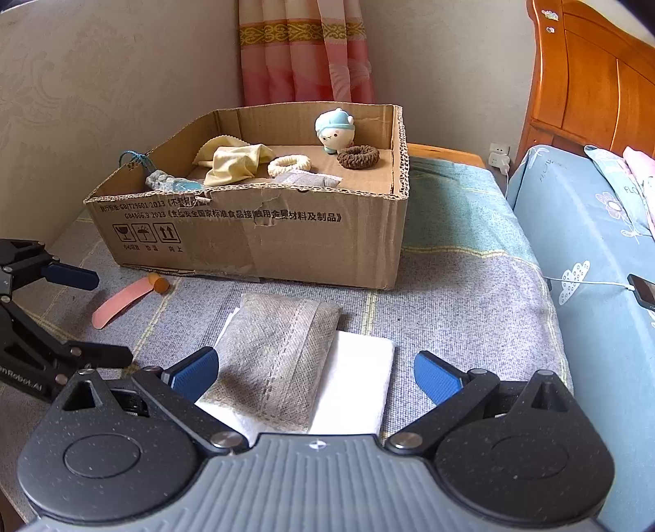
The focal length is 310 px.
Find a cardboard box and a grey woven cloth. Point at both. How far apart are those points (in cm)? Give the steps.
Cardboard box: at (253, 228), depth ≈ 18.7 cm
Grey woven cloth: at (274, 346), depth ≈ 16.5 cm
Offset in the image plane ≈ 7.1 cm
Depth offset = 18.7 - 16.5 = 2.2 cm
Straight-line distance = √(offset in the image plane² + depth offset²) = √(7.1² + 2.2²) = 7.4 cm
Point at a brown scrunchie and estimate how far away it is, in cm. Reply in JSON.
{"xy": [355, 157], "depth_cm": 30.8}
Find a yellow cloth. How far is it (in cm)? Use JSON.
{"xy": [233, 159], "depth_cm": 28.5}
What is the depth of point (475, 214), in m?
0.274
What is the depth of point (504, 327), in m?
0.182
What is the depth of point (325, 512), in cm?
3.8
